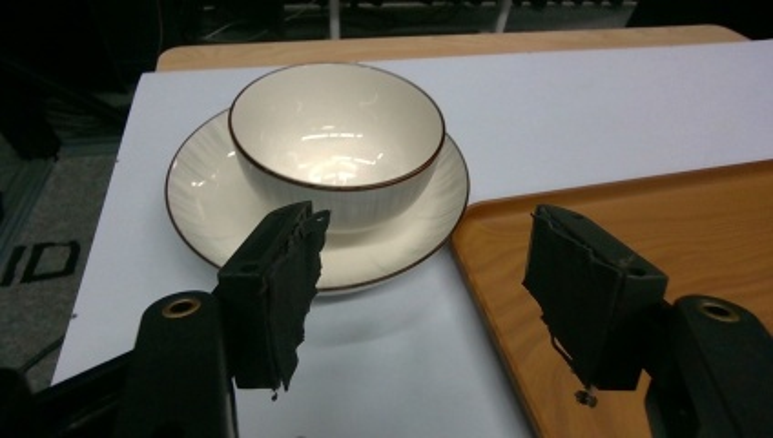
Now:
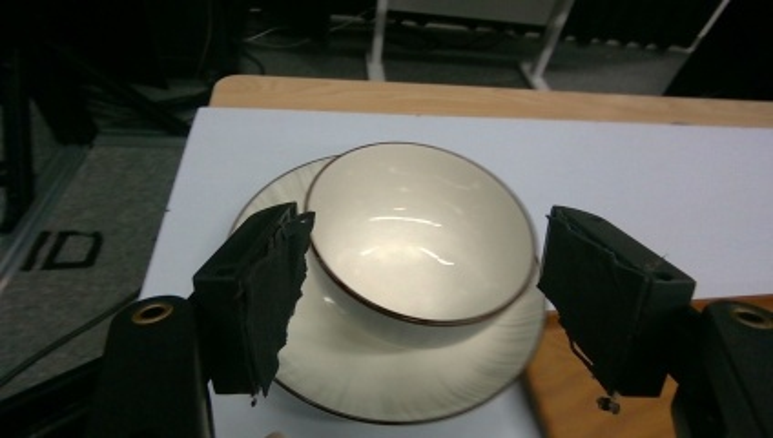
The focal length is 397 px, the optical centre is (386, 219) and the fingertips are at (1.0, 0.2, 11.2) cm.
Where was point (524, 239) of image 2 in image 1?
[436, 126]
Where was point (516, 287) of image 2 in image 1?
[429, 156]
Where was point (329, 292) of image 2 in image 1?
[264, 186]
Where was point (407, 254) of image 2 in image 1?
[337, 163]
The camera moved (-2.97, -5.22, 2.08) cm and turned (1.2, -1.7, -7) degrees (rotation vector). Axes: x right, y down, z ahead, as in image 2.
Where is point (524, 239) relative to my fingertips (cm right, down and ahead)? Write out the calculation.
Match in image 1: (436, 126)
Lens distortion: small
Corrected for the turn = (436, 126) rotated by (-1.2, 1.7, 7) degrees = (458, 142)
Parallax in y = 142 − 239 = -97 px
Pixels from centre = 142 − 219 = -77 px
Depth = (focal length × move down − pixels from centre × move ahead) / parallax = (397 × (-5.22) − (-77) × 2.08) / (-97) = (-2072.34 − (-160.16)) / (-97) = -1912.18 / (-97) = 19.7 cm
Right of the camera = (x − centre x) × depth / focal length = (524 − 386) × 19.7 / 397 = 6.8 cm
Down from the camera = (y − centre y) × depth / focal length = (239 − 219) × 19.7 / 397 = 1.0 cm
From the fingertips = (right, down, depth) − fingertips = (6.8, 1.0, 19.7) − (1.0, 0.2, 11.2) = (5.8, 0.8, 8.5) cm
Is that point where the fingertips would close? no
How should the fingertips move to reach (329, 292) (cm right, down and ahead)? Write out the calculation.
Match in image 1: (264, 186)
Lens distortion: small
Corrected for the turn = (264, 186) rotated by (-1.2, 1.7, 7) degrees = (281, 181)
Parallax in y = 181 − 292 = -111 px
Pixels from centre = 181 − 219 = -38 px
Depth = (focal length × move down − pixels from centre × move ahead) / parallax = (397 × (-5.22) − (-38) × 2.08) / (-111) = (-2072.34 − (-79.04)) / (-111) = -1993.3 / (-111) = 18.0 cm
Right of the camera = (x − centre x) × depth / focal length = (329 − 386) × 18.0 / 397 = -2.6 cm
Down from the camera = (y − centre y) × depth / focal length = (292 − 219) × 18.0 / 397 = 3.3 cm
From the fingertips = (right, down, depth) − fingertips = (-2.6, 3.3, 18.0) − (1.0, 0.2, 11.2) = (-3.6, 3.1, 6.8) cm
Is that point where the fingertips would close? no
